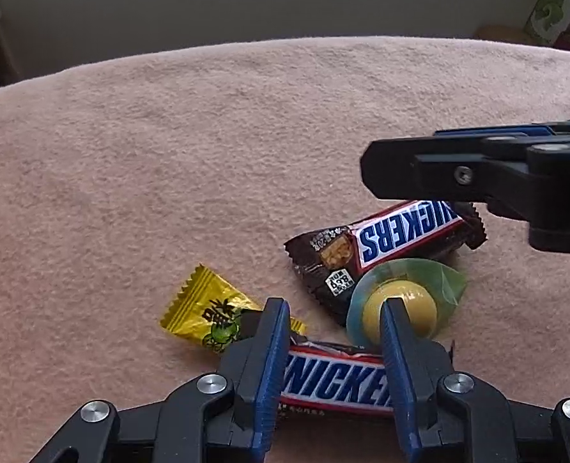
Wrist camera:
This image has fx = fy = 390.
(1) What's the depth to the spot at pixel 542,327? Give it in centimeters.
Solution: 14.8
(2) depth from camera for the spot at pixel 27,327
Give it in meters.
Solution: 0.139
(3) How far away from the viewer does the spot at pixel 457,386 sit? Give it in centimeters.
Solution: 7.4
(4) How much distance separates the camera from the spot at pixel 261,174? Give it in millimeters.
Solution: 181
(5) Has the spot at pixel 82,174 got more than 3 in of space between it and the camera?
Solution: Yep
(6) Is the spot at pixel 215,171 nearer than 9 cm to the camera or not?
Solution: Nope
